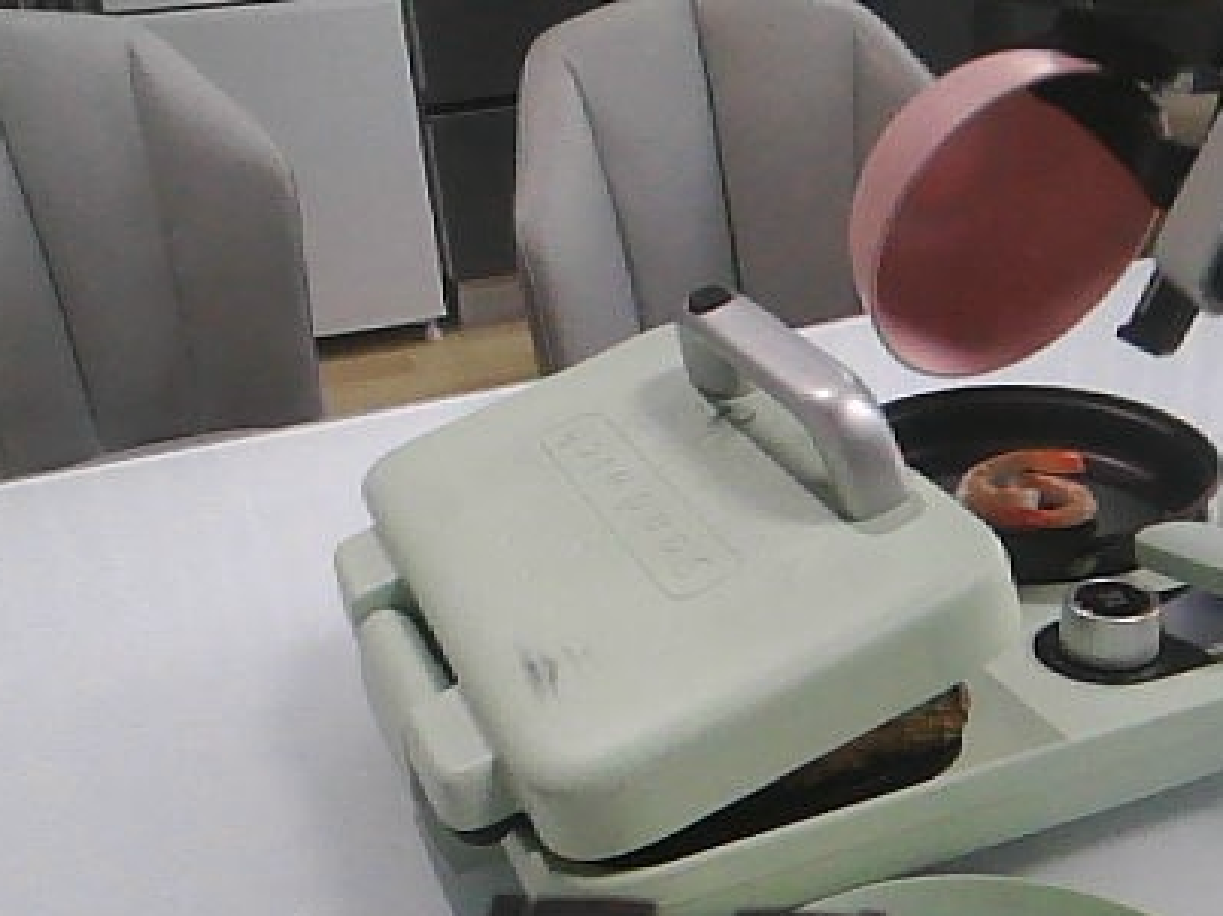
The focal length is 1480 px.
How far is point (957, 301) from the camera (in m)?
0.608
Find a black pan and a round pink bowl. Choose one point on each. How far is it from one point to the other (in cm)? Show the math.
Black pan: pixel (1148, 462), depth ≈ 65.1 cm
Round pink bowl: pixel (999, 219), depth ≈ 58.4 cm
Offset across the image ≈ 11.6 cm
Depth offset = 65.1 - 58.4 = 6.7 cm
Straight-line distance = sqrt(offset across the image^2 + depth offset^2) = sqrt(11.6^2 + 6.7^2) = 13.4 cm
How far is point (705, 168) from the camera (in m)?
1.459
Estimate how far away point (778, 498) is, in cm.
49.4
